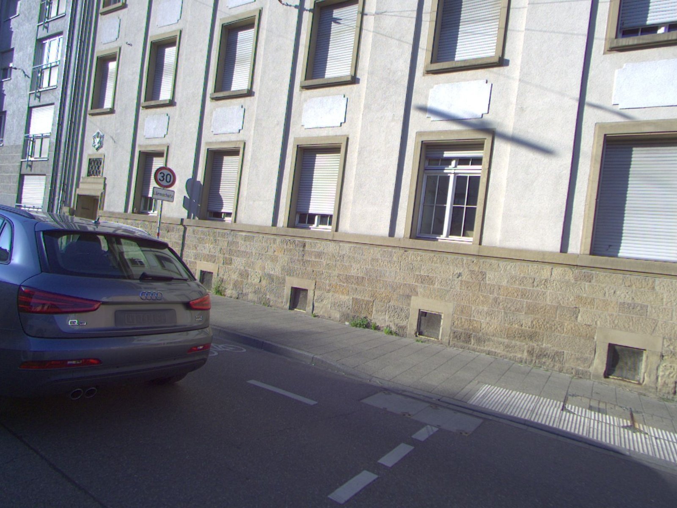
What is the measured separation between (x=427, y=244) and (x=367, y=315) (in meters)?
1.96

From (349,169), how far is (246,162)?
323cm

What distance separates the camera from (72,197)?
1583 cm

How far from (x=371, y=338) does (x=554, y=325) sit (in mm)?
3186

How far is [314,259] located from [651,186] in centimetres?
645

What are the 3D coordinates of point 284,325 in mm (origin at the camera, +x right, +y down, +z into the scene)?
(-1048, 1350, 8175)

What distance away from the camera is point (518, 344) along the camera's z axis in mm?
7067

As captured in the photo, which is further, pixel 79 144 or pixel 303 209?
pixel 79 144

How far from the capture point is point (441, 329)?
7.86 m

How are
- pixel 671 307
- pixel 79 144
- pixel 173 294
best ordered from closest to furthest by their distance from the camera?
pixel 173 294 < pixel 671 307 < pixel 79 144

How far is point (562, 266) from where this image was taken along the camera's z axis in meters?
6.77

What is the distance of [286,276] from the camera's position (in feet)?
32.6

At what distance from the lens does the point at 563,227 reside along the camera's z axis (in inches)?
271

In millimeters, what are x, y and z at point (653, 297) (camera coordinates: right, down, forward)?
(4774, 638, 6084)

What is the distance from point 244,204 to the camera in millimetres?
10986

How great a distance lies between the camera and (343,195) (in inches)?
370

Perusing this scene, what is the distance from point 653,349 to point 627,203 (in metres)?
2.25

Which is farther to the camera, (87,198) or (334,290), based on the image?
(87,198)

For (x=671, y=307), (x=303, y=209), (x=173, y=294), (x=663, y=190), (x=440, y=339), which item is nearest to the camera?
(x=173, y=294)

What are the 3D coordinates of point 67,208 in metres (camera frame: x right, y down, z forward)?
(-9.77, -1.56, 15.67)

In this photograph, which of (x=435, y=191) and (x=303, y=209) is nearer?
(x=435, y=191)

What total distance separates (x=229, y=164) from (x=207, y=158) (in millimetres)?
787

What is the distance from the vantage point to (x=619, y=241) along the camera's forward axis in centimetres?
665
